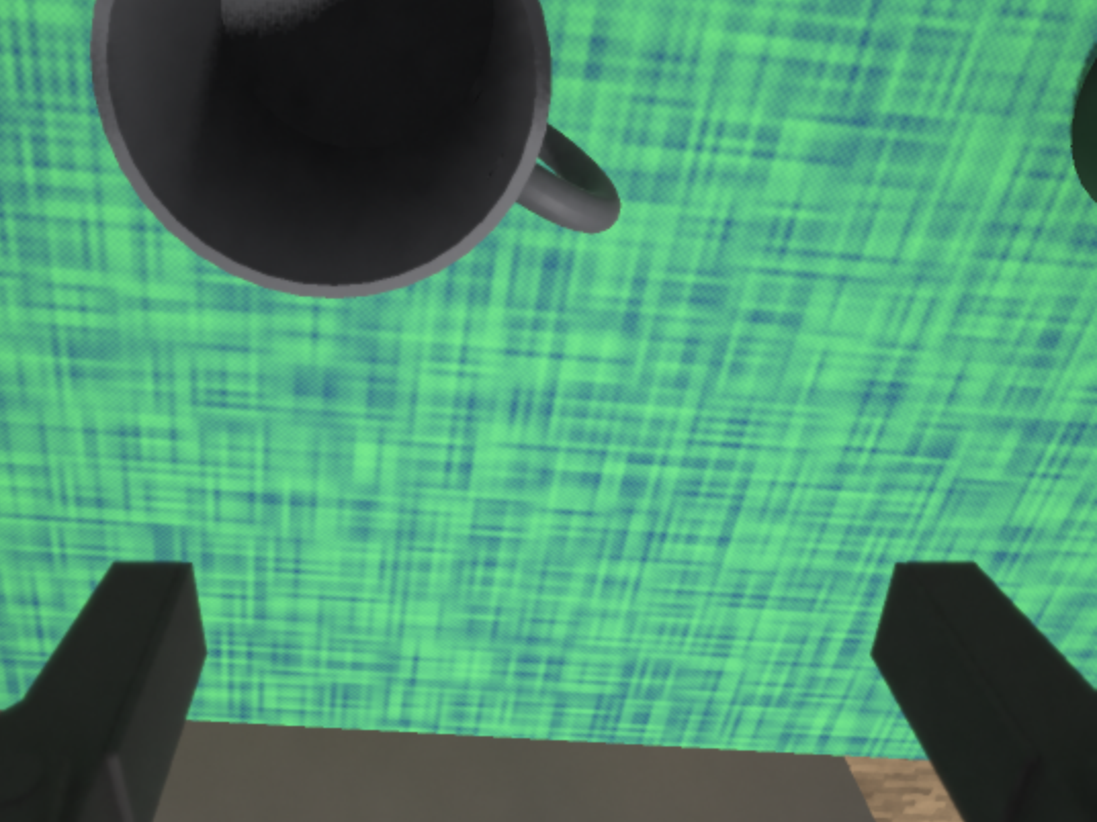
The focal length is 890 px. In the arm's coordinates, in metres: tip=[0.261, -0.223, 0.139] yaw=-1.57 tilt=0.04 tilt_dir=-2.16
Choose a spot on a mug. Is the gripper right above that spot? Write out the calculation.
Mug: at (330, 70)
Where the gripper would land: (461, 137)
Error right in the image ~ -0.041 m
Error up in the image ~ 0.023 m
Image right, in the arm's axes = (cos(yaw), sin(yaw)) = (cos(-1.57), sin(-1.57)) = (0.001, -1.000)
Image up, in the arm's axes = (-sin(yaw), cos(yaw)) = (1.000, 0.001)
Move = error right * image right + error up * image up = -0.041 * (0.001, -1.000) + 0.023 * (1.000, 0.001) = (0.023, 0.041) m
Goal = tip + move = (0.261, -0.223) + (0.023, 0.041) = (0.284, -0.182) m
Length of the move = sqrt(0.023**2 + 0.041**2) = 0.047 m
Lined up (within 0.02 m)? 0.047 >= 0.02, so no
